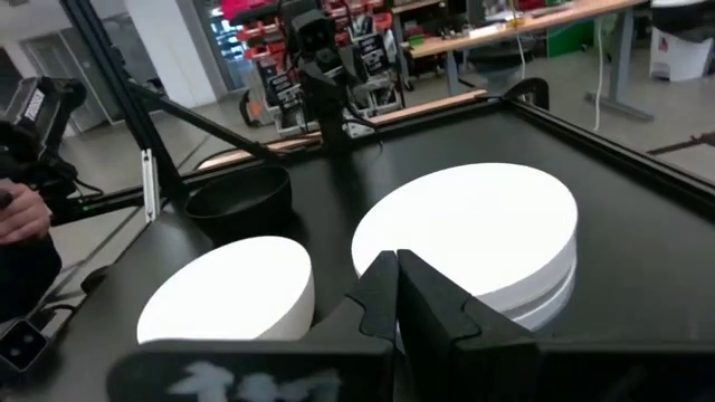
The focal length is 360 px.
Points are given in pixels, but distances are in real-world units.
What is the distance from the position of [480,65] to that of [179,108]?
3.168m

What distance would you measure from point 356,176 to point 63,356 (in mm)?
446

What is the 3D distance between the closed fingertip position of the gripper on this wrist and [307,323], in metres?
0.244

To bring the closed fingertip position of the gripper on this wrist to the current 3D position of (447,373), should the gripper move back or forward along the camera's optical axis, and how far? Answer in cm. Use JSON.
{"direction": "back", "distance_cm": 4.8}

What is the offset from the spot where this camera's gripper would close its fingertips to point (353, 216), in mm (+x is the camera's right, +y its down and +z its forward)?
(-18, -2, 398)

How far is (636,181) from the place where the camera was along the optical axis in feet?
1.383

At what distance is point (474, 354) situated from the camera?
51 mm

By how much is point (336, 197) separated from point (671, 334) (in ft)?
1.379

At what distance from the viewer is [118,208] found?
78.2 cm

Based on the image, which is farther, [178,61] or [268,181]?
[178,61]

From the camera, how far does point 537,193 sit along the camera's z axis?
0.258 metres

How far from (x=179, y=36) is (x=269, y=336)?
5225 millimetres

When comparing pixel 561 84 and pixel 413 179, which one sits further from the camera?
pixel 561 84

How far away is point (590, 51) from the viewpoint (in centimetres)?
406.4

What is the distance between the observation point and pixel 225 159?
85.3 centimetres

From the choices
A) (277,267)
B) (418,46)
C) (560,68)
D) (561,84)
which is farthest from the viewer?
(560,68)

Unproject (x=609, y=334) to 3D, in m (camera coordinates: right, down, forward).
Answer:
(0.188, 0.098, 0.269)

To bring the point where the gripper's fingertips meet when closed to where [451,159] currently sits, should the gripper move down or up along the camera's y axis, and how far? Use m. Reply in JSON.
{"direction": "up", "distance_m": 0.091}

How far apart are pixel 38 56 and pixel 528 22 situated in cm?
508.3

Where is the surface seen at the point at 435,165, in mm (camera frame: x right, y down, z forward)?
(123, -61, 582)

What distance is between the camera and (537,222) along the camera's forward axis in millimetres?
236

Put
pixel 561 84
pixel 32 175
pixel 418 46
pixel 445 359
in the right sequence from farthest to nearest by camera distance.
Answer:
pixel 561 84 → pixel 418 46 → pixel 32 175 → pixel 445 359

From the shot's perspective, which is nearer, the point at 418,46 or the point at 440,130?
the point at 440,130

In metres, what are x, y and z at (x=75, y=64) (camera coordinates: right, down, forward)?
(-3.342, -1.650, 4.225)

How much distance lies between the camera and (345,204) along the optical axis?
543 mm

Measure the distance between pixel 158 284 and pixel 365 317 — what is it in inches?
19.49

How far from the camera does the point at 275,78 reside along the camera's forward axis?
0.529m
